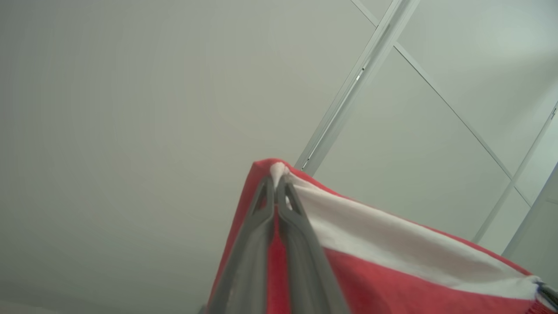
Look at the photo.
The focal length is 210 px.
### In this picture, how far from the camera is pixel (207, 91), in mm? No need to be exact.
510

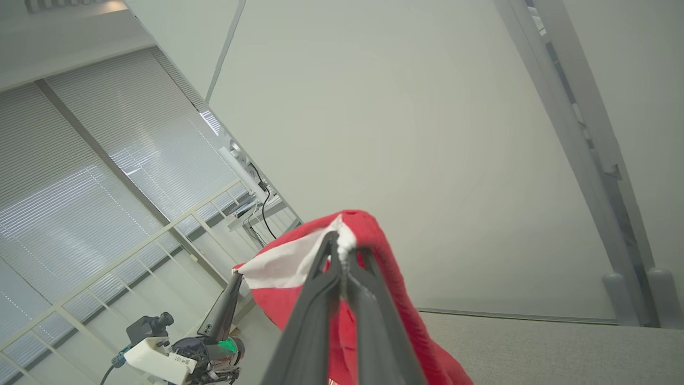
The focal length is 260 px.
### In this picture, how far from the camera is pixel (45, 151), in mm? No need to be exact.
1518

